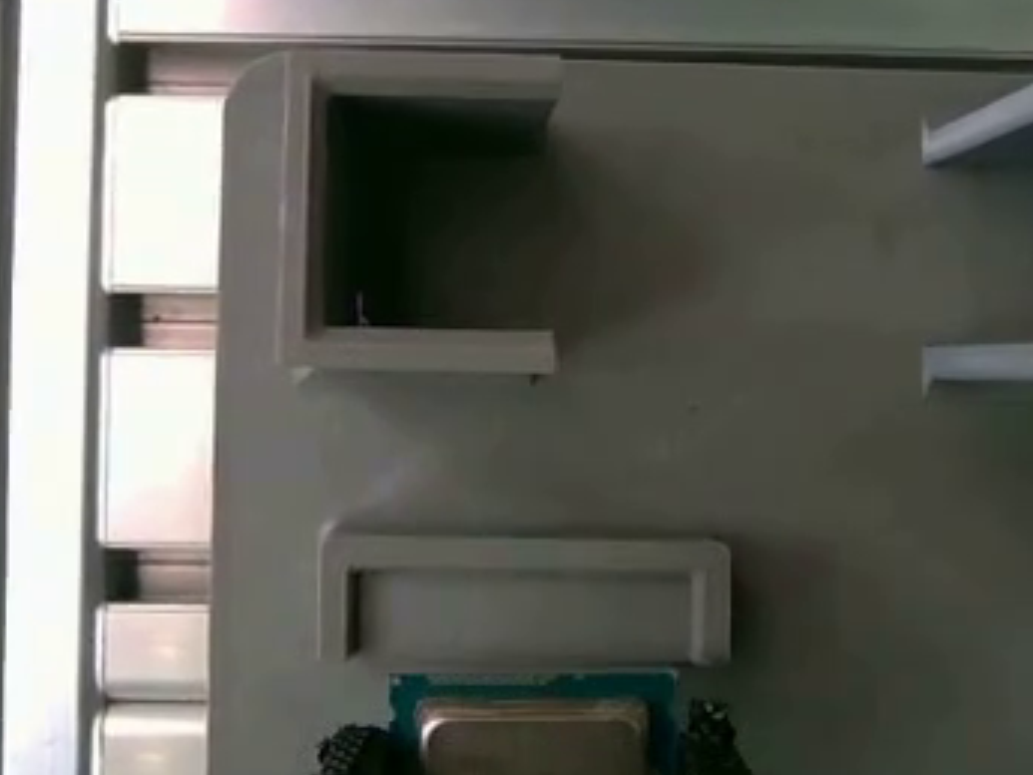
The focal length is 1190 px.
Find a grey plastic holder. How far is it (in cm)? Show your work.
Pixel: (435, 602)
Edges: (323, 595), (730, 608)
Span in the image = sqrt((730 - 323)^2 + (608 - 595)^2) = 407 px
True span ≈ 5.8 cm
Distance = focal length * true span / span in the image = 1190 * 5.8 / 407 = 17.0 cm
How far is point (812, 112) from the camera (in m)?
0.183
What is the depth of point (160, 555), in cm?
18.8
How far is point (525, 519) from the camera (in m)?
0.180
